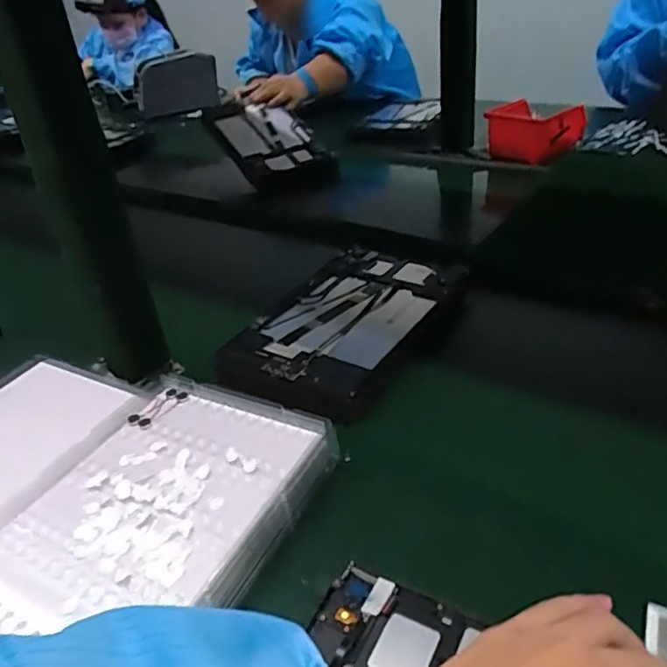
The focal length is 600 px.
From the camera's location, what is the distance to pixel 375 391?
48.7 cm

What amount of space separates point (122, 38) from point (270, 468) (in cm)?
216.9

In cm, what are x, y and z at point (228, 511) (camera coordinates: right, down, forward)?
(-6.6, 11.1, 37.1)

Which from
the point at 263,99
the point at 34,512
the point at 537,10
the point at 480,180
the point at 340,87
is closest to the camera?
the point at 34,512

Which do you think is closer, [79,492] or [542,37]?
[79,492]

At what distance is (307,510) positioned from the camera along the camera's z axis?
387mm

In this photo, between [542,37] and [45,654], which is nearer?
[45,654]

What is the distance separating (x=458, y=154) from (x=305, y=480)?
79.9 cm

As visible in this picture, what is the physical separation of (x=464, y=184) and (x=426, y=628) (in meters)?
0.848

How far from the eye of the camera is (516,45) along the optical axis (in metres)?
1.481

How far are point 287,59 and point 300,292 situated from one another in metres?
1.037

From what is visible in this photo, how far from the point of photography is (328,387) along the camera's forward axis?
490 millimetres

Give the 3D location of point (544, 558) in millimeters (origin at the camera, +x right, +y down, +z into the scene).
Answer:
(135, 144, 382)

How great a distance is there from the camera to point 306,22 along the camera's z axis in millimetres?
1413

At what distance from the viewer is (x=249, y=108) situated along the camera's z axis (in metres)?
1.135

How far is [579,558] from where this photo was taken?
38.0 centimetres

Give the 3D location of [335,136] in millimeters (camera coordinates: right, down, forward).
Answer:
(4, -369, 1119)

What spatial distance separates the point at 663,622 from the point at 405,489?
6.58 inches

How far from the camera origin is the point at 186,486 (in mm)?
392

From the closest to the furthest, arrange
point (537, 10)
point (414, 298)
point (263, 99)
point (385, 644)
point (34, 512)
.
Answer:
point (385, 644) → point (34, 512) → point (414, 298) → point (263, 99) → point (537, 10)

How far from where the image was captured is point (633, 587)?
366 mm

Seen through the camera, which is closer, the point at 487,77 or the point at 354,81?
the point at 354,81

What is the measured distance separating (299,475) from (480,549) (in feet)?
0.420
